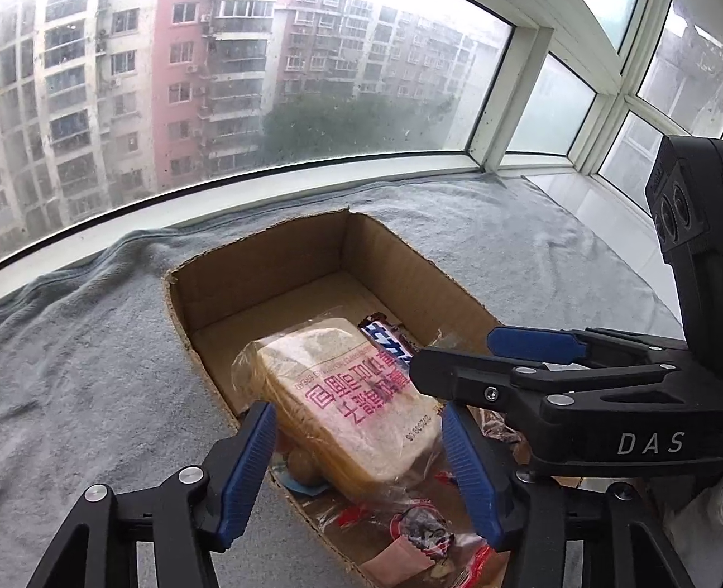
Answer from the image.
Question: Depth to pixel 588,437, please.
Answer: 6.3 centimetres

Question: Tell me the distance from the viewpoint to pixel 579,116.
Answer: 83.8 centimetres

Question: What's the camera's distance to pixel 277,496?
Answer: 17.2 centimetres

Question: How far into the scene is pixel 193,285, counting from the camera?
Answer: 21.2 centimetres

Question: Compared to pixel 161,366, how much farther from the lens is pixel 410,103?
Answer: 23.5 centimetres

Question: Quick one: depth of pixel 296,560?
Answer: 14.6 centimetres

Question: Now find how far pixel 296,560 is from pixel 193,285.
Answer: 18.5 centimetres

